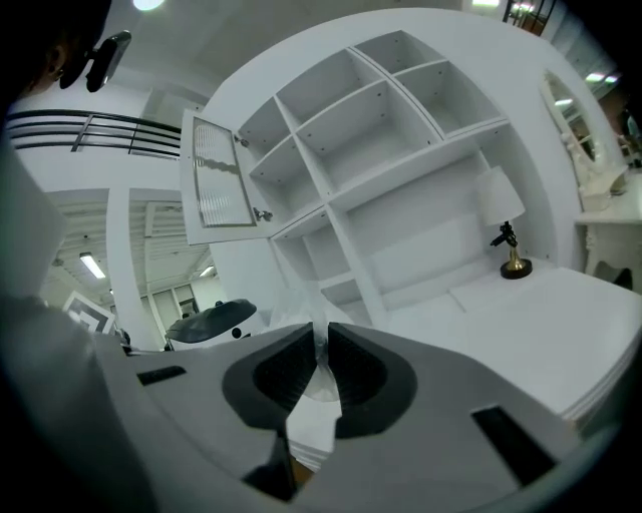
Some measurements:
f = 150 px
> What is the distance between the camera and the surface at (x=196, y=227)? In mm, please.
It's 367 mm away.
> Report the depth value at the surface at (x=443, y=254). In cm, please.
Estimated at 57.2 cm.
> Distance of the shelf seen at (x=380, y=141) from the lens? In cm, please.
Roughly 60.3 cm.
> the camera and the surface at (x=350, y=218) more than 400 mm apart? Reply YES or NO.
YES.
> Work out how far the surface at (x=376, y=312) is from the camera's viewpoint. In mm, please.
I'd say 512 mm.
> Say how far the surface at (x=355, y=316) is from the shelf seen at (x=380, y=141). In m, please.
Close to 0.876 m.
